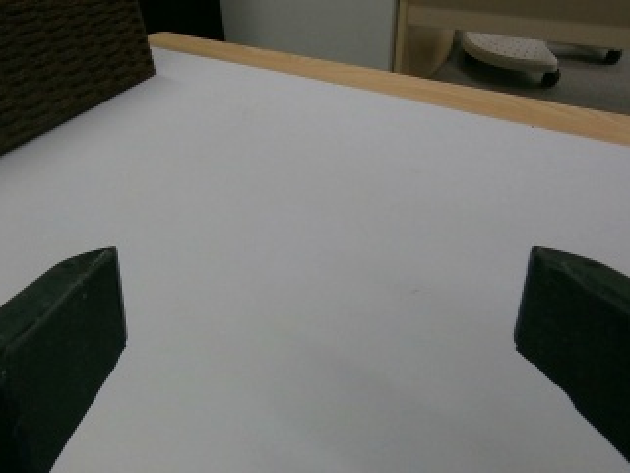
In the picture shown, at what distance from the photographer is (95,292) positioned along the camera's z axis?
0.08 metres

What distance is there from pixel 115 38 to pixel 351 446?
47.1 centimetres

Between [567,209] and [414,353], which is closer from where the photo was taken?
[414,353]

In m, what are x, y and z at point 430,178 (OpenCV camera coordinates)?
(0.088, -0.045, 0.340)

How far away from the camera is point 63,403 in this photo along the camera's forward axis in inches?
2.67

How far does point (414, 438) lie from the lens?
0.652 ft

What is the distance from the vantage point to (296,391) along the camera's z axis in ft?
0.71

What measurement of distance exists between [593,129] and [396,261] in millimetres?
251

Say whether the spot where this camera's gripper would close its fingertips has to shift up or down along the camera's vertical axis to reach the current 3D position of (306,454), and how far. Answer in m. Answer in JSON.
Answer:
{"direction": "down", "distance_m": 0.092}

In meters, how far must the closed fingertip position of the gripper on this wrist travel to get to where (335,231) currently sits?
0.19

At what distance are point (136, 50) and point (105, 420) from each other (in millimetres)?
427

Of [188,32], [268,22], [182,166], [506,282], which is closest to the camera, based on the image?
[506,282]

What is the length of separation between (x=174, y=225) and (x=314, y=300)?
12.6 centimetres

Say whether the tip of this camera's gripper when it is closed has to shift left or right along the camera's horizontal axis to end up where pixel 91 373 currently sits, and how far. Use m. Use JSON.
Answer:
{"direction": "left", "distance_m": 0.041}

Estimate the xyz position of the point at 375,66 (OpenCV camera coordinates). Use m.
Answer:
(0.209, -0.603, 1.533)

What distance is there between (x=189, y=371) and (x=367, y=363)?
0.310ft

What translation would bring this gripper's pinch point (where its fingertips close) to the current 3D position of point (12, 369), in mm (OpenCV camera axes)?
(-41, 12, -57)

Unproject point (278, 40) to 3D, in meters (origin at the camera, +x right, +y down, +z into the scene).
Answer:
(-0.145, -0.766, 1.662)

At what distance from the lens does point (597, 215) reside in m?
0.30

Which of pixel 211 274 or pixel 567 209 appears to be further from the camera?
pixel 567 209

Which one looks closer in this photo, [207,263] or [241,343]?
[241,343]

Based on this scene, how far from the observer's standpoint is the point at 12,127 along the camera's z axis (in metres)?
0.39

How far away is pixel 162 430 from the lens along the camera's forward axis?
0.20 metres

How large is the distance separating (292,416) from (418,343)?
77 mm

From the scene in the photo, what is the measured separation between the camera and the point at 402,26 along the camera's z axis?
4.640 feet

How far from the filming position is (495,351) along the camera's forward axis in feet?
0.75

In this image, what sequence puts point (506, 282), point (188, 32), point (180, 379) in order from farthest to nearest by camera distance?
point (188, 32) > point (506, 282) > point (180, 379)
